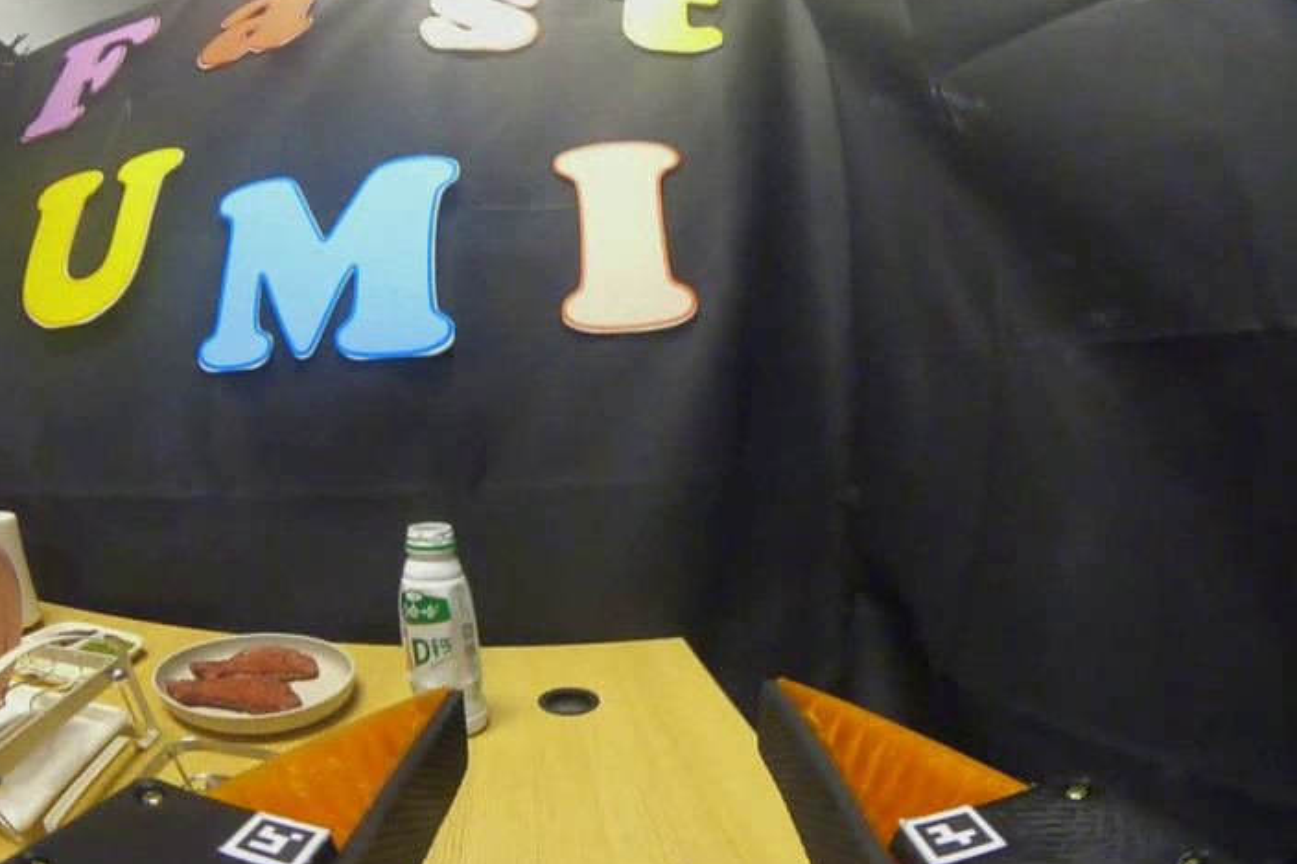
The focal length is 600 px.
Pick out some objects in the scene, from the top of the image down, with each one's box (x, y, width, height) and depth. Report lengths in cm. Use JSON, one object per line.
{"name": "colorful letter", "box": [553, 142, 145, 191], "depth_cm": 69.4}
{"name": "colorful letter", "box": [199, 155, 260, 217], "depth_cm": 65.1}
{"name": "white bottle", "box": [400, 521, 88, 212], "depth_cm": 40.7}
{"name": "white plate", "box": [153, 634, 203, 101], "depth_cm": 45.5}
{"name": "reddish-brown food piece", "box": [190, 645, 129, 37], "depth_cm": 49.2}
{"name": "reddish-brown food piece", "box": [166, 674, 136, 41], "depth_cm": 41.3}

